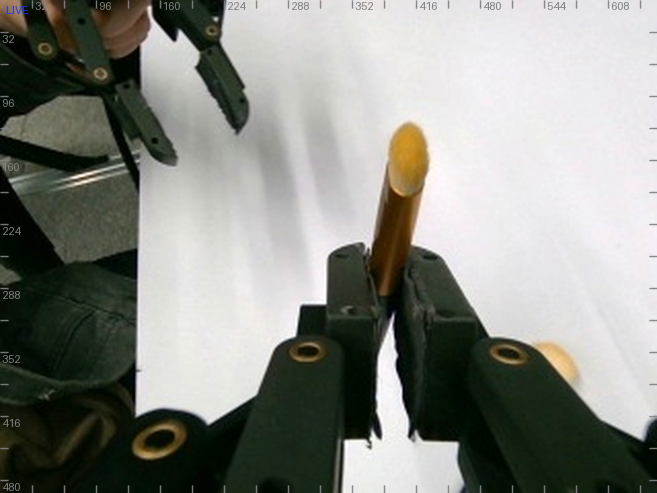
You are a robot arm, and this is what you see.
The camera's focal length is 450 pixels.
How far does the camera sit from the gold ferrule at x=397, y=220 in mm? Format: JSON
{"estimate_mm": 85}
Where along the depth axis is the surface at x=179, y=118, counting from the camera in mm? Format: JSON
{"estimate_mm": 387}
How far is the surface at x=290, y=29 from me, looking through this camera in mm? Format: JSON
{"estimate_mm": 429}
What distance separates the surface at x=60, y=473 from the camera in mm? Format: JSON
{"estimate_mm": 335}
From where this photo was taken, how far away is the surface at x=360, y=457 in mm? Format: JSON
{"estimate_mm": 226}
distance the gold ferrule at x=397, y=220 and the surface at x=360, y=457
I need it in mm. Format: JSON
{"estimate_mm": 180}
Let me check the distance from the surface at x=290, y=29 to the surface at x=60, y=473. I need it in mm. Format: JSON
{"estimate_mm": 423}
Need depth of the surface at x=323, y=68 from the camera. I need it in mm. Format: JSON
{"estimate_mm": 391}
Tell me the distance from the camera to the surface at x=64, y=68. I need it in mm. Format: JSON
{"estimate_mm": 226}
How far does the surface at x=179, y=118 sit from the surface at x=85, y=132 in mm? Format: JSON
{"estimate_mm": 1258}
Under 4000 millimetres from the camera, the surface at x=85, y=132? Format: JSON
{"estimate": true}
